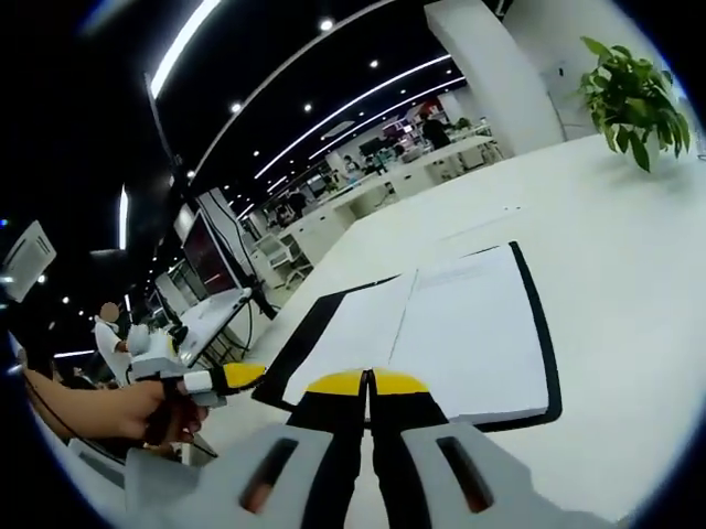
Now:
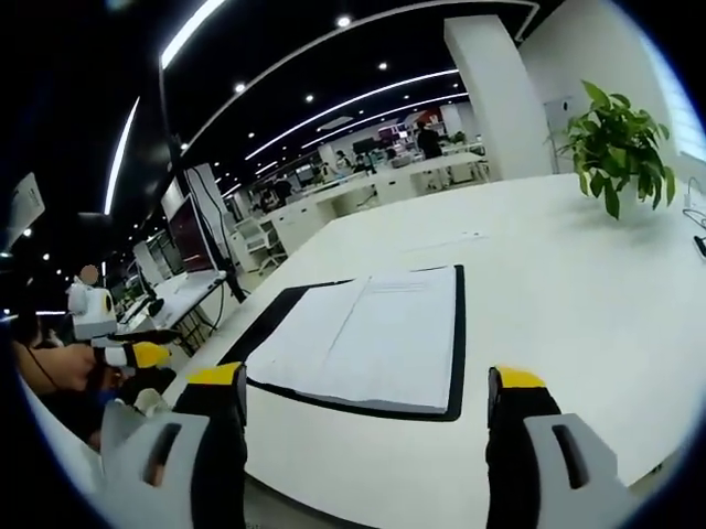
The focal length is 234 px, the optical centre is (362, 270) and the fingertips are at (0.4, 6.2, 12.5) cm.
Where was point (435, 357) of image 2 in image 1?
[524, 347]
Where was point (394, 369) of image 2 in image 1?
[477, 371]
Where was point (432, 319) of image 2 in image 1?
[504, 304]
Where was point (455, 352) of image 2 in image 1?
[540, 337]
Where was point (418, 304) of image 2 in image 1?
[481, 290]
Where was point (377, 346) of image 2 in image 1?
[449, 346]
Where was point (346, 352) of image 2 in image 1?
[412, 359]
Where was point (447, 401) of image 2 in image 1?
[547, 398]
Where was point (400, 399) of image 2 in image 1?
[493, 409]
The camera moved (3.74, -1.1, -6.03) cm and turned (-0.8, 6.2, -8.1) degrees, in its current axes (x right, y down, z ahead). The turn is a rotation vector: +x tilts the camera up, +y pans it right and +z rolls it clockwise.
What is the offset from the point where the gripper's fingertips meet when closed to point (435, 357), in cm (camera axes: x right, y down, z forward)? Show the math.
Match in image 1: (524, 347)
Lens distortion: too large to triangulate
Depth ≈ 26.7 cm
Right of the camera ≈ 9.1 cm
Down from the camera ≈ 10.9 cm
From the fingertips = (right, down, depth) − fingertips = (9.1, 10.9, 26.7) − (0.4, 6.2, 12.5) = (8.7, 4.7, 14.2) cm
Would the fingertips close on that exact spot? no
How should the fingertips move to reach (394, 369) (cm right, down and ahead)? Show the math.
Match in image 1: (477, 371)
Lens distortion: too large to triangulate
Depth ≈ 27.4 cm
Right of the camera ≈ 4.1 cm
Down from the camera ≈ 12.5 cm
From the fingertips = (right, down, depth) − fingertips = (4.1, 12.5, 27.4) − (0.4, 6.2, 12.5) = (3.7, 6.3, 14.9) cm
Would the fingertips close on that exact spot? no
